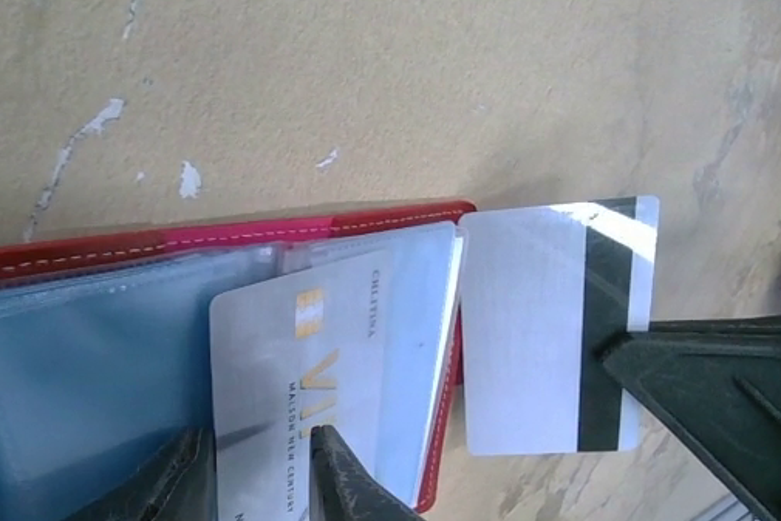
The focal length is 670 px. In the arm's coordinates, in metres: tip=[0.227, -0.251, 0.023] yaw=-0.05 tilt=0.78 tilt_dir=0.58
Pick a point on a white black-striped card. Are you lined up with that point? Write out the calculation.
White black-striped card: pixel (560, 257)
Going straight down, the gripper lands at: (241, 428)
Error right in the picture ≈ 0.100 m
Error up in the picture ≈ 0.026 m
Picture right, in the arm's axes = (cos(yaw), sin(yaw)) = (cos(-0.05), sin(-0.05)) = (0.999, -0.050)
Picture up, in the arm's axes = (-sin(yaw), cos(yaw)) = (0.050, 0.999)
Move = error right × picture right + error up × picture up = 0.100 × (0.999, -0.050) + 0.026 × (0.050, 0.999) = (0.101, 0.021) m
Target = tip + move = (0.227, -0.251) + (0.101, 0.021) = (0.328, -0.230) m
Length of the move = √(0.101² + 0.021²) = 0.103 m
Lined up (within 0.02 m)? 0.103 ≥ 0.02, so no
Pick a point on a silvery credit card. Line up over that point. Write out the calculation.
Silvery credit card: pixel (296, 323)
Going straight down, the gripper lands at: (241, 428)
Error right in the picture ≈ 0.016 m
Error up in the picture ≈ 0.023 m
Picture right, in the arm's axes = (cos(yaw), sin(yaw)) = (cos(-0.05), sin(-0.05)) = (0.999, -0.050)
Picture up, in the arm's axes = (-sin(yaw), cos(yaw)) = (0.050, 0.999)
Move = error right × picture right + error up × picture up = 0.016 × (0.999, -0.050) + 0.023 × (0.050, 0.999) = (0.017, 0.022) m
Target = tip + move = (0.227, -0.251) + (0.017, 0.022) = (0.244, -0.229) m
Length of the move = √(0.017² + 0.022²) = 0.028 m
Lined up before the move (within 0.02 m)? 0.028 ≥ 0.02, so no
